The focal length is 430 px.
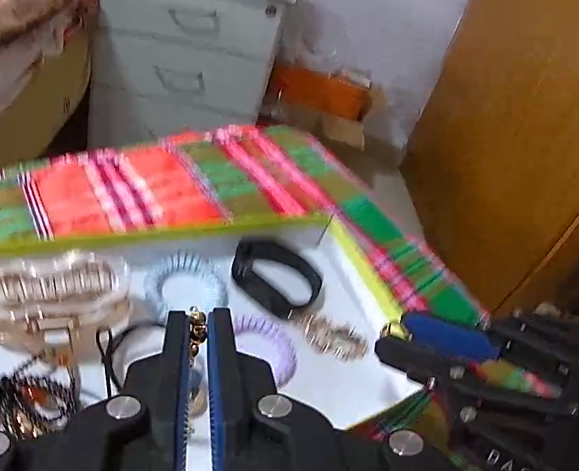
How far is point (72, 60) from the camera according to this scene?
0.731 meters

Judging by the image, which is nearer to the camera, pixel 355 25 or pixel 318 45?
pixel 318 45

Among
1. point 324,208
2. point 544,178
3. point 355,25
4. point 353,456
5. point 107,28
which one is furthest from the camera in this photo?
point 355,25

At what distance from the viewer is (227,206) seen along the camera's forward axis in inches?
13.25

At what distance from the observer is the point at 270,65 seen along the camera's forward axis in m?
0.850

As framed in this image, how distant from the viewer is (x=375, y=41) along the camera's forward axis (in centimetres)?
126.2

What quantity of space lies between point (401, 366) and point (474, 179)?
3.301 feet

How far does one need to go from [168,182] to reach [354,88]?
3.134 ft

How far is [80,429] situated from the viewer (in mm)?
63

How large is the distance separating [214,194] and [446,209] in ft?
3.342

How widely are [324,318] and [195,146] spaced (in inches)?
7.86

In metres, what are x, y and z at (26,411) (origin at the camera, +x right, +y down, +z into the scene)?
(-0.123, 0.089, 0.166)

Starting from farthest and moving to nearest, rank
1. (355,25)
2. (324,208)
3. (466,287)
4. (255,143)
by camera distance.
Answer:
(355,25)
(466,287)
(255,143)
(324,208)

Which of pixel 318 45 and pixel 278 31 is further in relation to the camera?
pixel 318 45

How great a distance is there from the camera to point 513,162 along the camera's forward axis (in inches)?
36.22

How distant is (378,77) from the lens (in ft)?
4.423

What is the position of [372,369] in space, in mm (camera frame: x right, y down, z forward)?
(59, 91, 279)

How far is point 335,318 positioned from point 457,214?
96.5 cm

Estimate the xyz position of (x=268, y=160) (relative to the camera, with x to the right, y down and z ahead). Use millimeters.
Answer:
(-20, -72, 407)

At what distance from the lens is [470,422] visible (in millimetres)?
150

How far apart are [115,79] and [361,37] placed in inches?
31.85

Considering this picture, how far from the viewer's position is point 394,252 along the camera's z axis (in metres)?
0.373

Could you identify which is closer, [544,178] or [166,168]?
[166,168]
